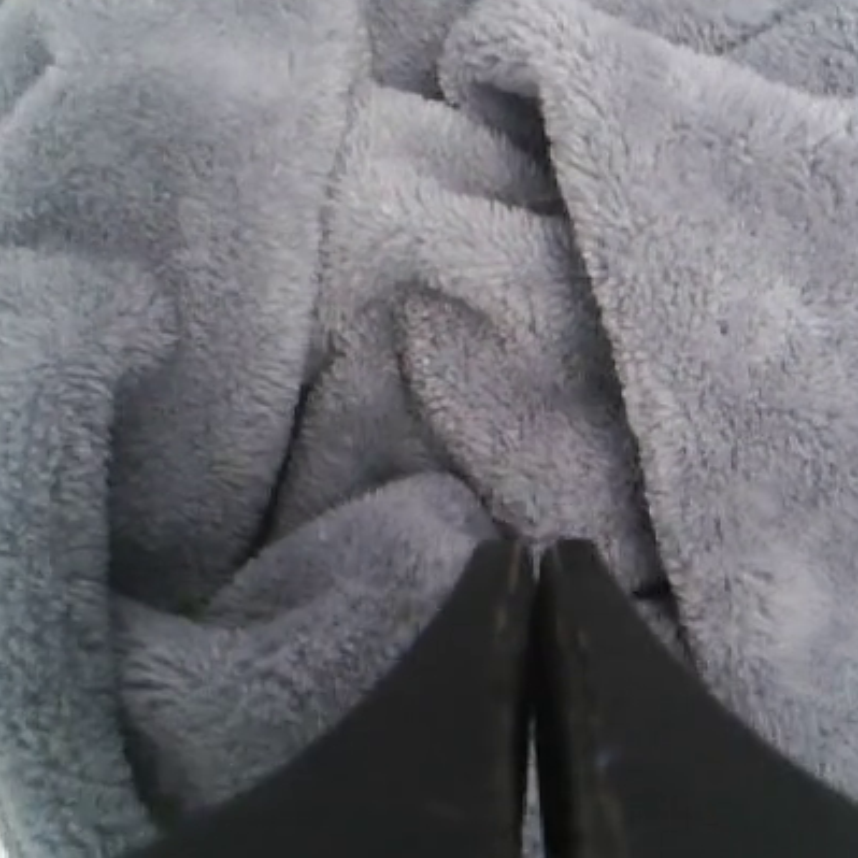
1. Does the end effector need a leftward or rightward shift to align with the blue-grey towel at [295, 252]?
Left for the blue-grey towel at [295, 252].
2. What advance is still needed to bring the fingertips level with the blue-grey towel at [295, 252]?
Around 10 centimetres forward.
